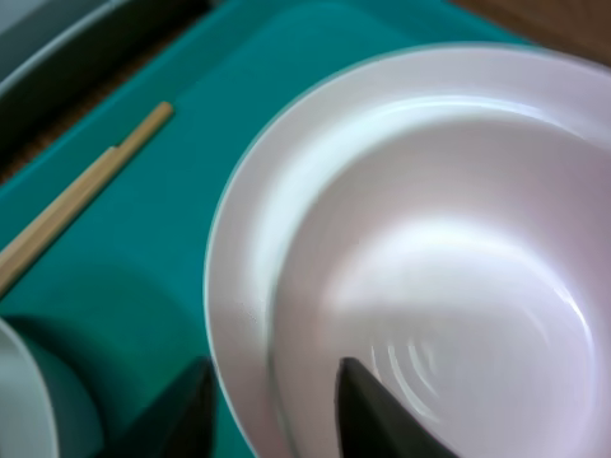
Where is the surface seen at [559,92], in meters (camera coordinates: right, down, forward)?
(0.095, -0.051, 0.161)

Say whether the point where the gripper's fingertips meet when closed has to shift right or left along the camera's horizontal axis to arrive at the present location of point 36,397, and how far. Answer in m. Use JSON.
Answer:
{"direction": "left", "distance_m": 0.095}

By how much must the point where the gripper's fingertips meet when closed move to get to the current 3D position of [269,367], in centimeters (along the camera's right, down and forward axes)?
(-0.5, 1.3, 4.6)

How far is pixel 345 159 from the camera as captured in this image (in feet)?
0.559

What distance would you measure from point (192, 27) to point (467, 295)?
0.579 feet

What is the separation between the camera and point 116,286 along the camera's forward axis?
16.7 centimetres

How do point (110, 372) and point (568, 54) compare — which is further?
point (568, 54)

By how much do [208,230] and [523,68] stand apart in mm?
140

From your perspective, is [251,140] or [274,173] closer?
[274,173]

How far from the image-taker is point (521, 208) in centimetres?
15.8

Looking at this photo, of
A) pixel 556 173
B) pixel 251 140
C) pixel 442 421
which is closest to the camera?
pixel 442 421

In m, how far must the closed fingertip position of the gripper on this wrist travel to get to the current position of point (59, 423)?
0.068

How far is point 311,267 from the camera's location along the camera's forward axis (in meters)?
0.157

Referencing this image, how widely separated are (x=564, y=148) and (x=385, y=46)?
3.70 inches

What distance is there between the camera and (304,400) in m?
0.139

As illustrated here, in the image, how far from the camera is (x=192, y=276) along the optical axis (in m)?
0.167

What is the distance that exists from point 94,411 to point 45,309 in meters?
0.049

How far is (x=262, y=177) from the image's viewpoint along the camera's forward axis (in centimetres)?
16.3

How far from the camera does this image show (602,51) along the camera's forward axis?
0.643ft

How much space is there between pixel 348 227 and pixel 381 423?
10.3cm

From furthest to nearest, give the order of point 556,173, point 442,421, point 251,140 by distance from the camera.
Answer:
point 251,140, point 556,173, point 442,421

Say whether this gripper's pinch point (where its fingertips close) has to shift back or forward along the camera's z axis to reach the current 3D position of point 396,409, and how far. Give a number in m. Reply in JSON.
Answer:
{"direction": "back", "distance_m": 0.025}

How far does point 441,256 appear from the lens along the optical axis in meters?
0.156

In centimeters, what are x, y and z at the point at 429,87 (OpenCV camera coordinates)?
(5.0, -5.7, 17.0)

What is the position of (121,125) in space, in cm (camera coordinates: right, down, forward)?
(-8.9, -5.0, 19.3)

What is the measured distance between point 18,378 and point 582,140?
0.230 m

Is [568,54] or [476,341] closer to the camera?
[476,341]
